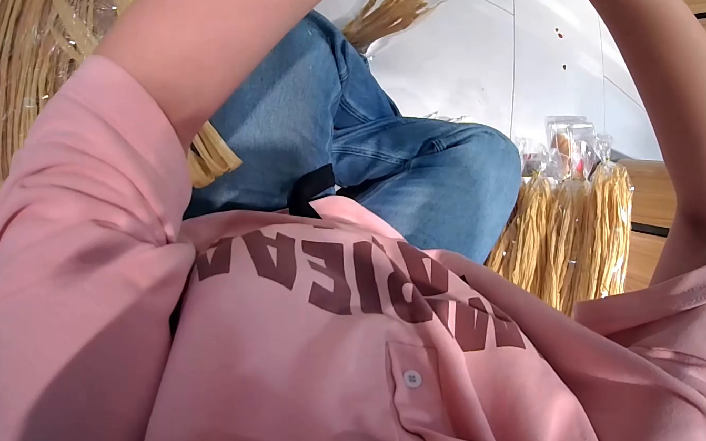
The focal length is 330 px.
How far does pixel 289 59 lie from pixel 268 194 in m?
0.167

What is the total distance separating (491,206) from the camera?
46.7 cm

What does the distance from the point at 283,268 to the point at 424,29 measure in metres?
0.713

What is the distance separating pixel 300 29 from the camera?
365 mm

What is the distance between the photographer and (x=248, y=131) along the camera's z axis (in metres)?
0.354

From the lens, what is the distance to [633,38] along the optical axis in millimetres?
109

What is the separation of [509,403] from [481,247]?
35.2cm

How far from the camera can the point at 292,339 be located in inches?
5.87

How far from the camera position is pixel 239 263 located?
0.534 feet

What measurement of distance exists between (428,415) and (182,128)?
0.626 ft

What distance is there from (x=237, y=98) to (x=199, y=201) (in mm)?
132

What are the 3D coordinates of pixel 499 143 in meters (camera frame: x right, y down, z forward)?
(0.244, -0.124, 0.491)

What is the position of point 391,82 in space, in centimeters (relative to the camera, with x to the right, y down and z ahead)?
(8.3, -30.8, 67.5)

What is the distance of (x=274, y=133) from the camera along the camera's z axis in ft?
1.205

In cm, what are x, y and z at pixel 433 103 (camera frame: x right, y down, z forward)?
(18.9, -27.5, 71.6)

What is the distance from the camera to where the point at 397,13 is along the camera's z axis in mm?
398

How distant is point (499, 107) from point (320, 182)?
62.1 centimetres

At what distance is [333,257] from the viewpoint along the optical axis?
22.5 centimetres
